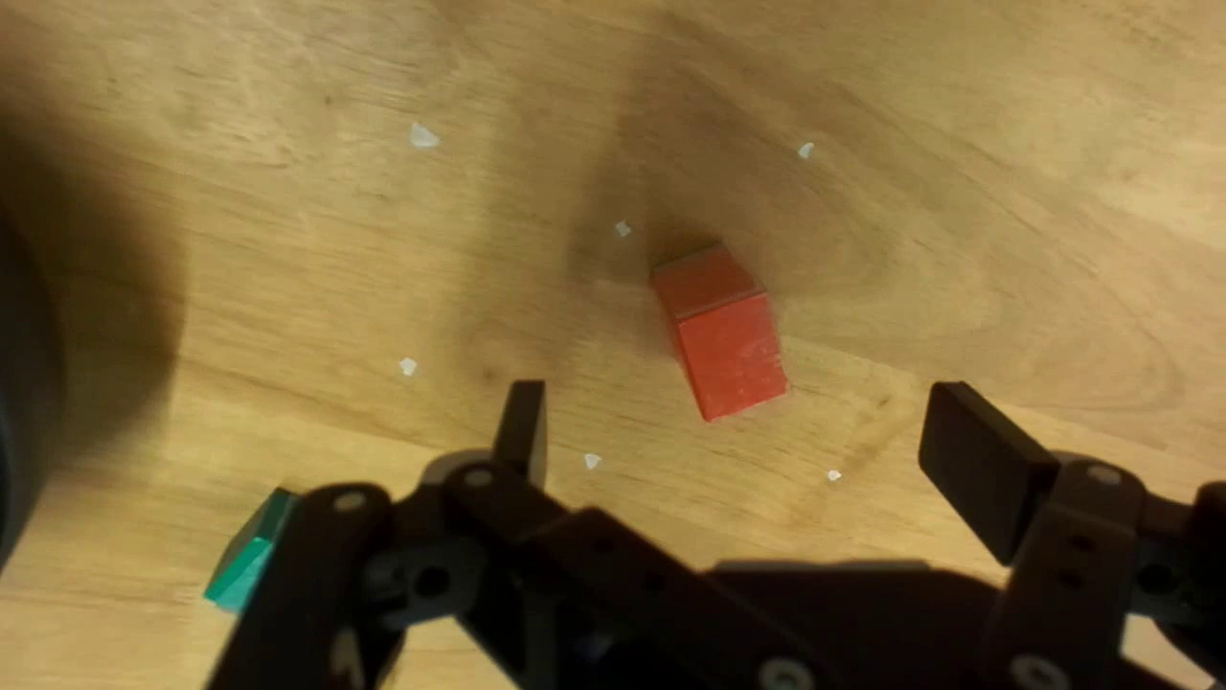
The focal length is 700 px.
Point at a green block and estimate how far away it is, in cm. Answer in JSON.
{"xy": [244, 559], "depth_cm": 22.1}
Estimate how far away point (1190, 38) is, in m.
0.212
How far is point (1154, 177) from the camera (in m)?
0.232
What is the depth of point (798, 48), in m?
0.197
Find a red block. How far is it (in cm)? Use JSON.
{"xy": [713, 298], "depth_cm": 18.8}
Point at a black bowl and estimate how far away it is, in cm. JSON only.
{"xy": [32, 348], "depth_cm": 15.5}
